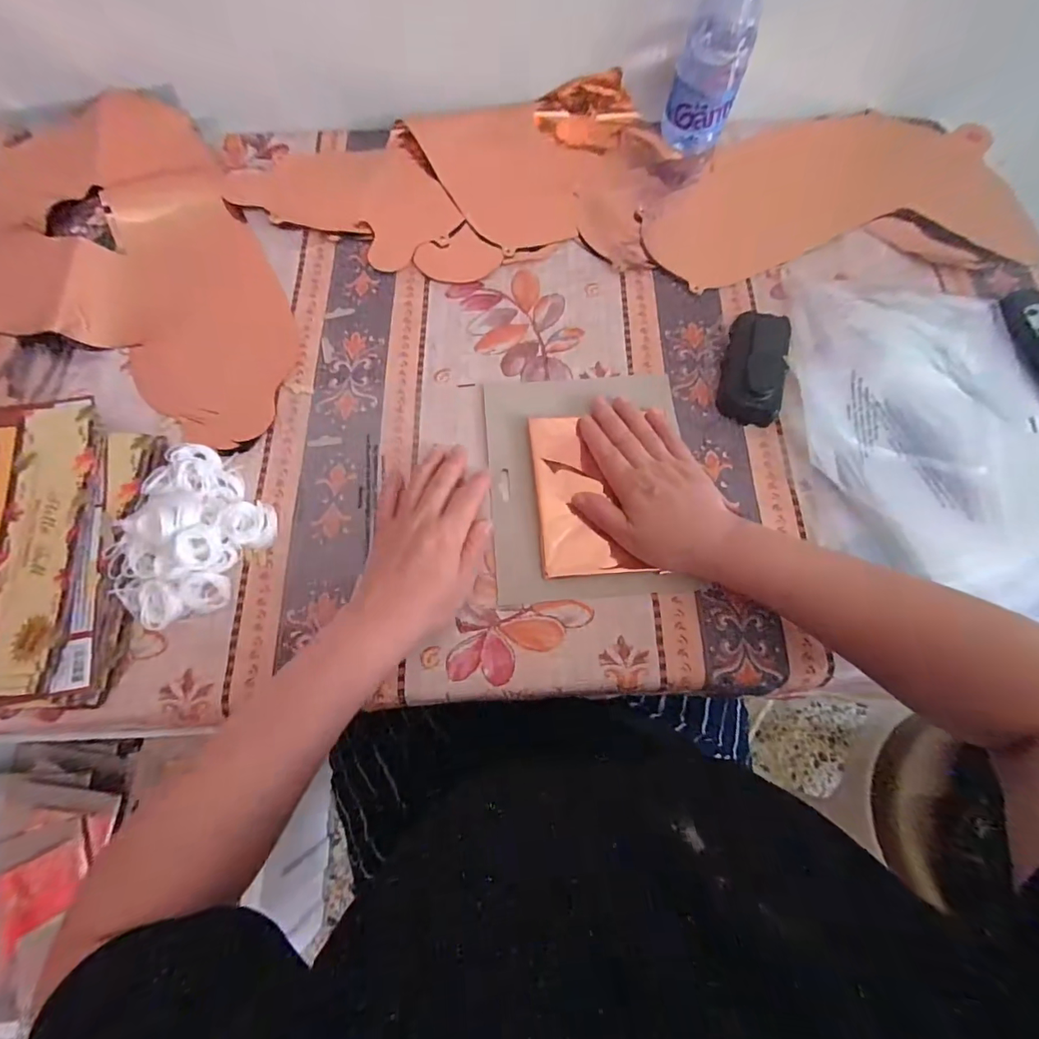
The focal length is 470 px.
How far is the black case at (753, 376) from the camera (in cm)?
41.0
